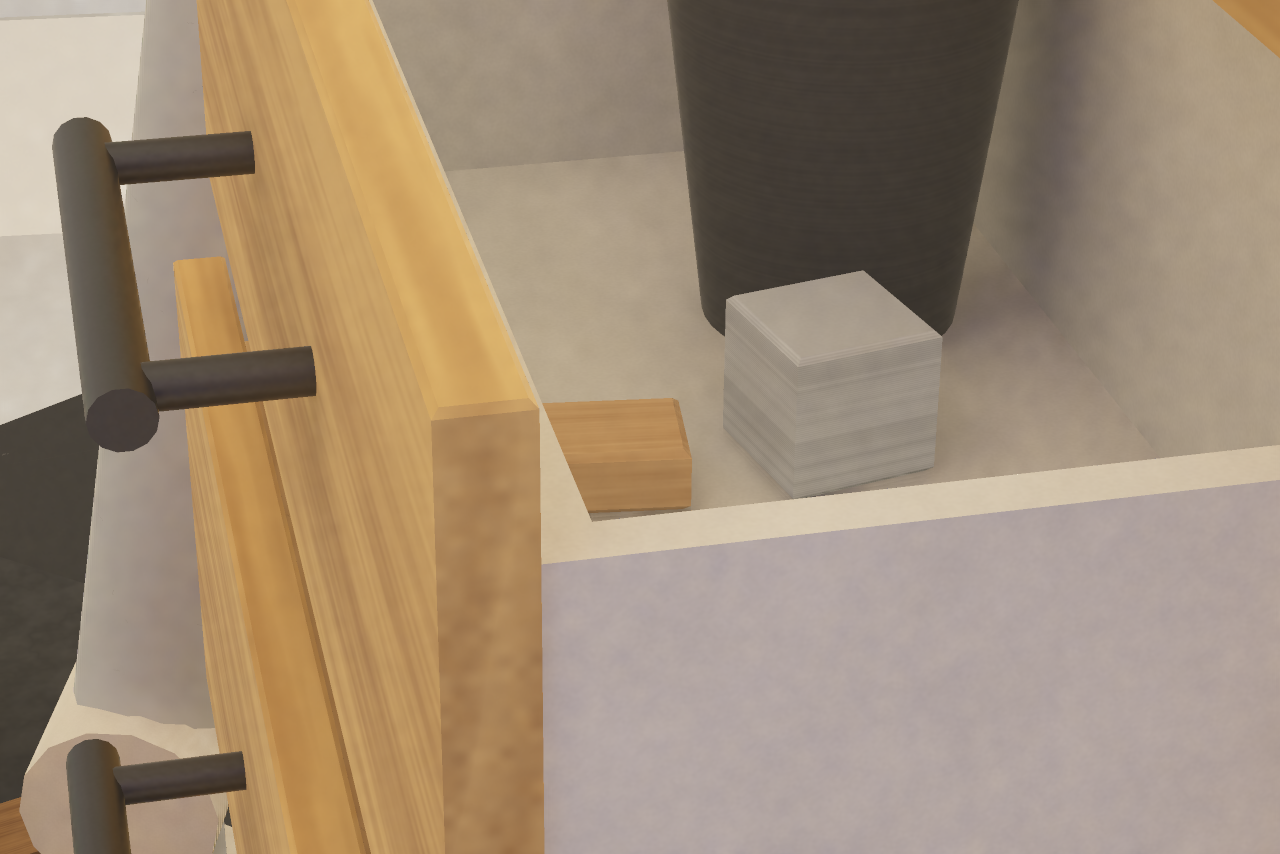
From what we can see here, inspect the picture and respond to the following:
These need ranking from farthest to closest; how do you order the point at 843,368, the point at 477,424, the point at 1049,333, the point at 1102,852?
1. the point at 1049,333
2. the point at 843,368
3. the point at 1102,852
4. the point at 477,424

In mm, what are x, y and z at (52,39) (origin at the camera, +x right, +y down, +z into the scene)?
(-935, -617, 4475)

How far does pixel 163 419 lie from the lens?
91.3 centimetres

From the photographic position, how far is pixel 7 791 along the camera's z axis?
1149 millimetres

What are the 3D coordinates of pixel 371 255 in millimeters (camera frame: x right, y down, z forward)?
(-33, -21, 344)

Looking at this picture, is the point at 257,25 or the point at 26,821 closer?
the point at 257,25

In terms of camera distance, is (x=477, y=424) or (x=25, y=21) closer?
(x=477, y=424)

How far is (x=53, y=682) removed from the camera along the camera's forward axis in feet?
3.997

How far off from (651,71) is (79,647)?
0.422 m

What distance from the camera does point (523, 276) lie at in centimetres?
59.9

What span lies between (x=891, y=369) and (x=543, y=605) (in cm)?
20.0

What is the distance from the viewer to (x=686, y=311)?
0.585 m

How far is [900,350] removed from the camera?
511mm

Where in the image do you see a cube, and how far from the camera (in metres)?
(831, 383), 0.507 metres

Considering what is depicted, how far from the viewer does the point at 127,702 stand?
969 millimetres

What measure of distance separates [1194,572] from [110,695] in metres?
0.682

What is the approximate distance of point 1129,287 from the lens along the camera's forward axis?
539 millimetres

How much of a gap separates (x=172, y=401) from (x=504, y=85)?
22.6 centimetres
